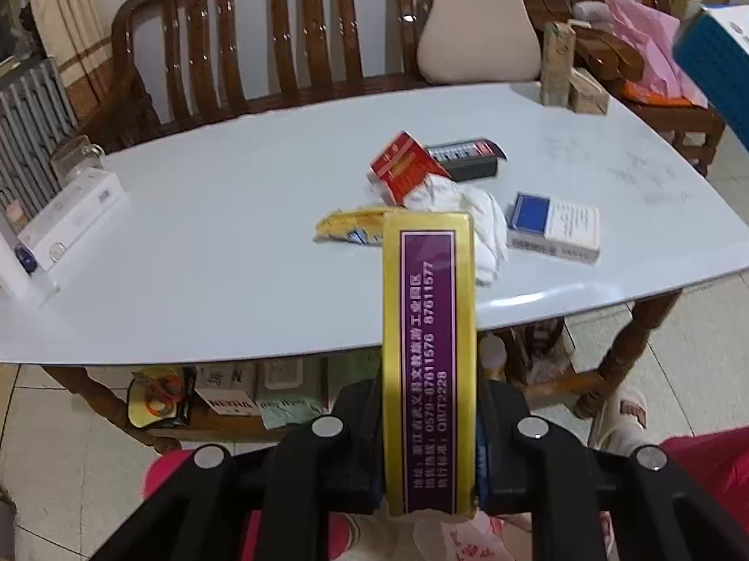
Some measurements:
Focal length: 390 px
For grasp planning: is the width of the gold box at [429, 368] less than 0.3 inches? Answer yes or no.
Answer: No.
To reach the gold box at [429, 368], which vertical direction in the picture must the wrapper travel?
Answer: Down.
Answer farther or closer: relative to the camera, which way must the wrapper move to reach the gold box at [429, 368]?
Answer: Closer.
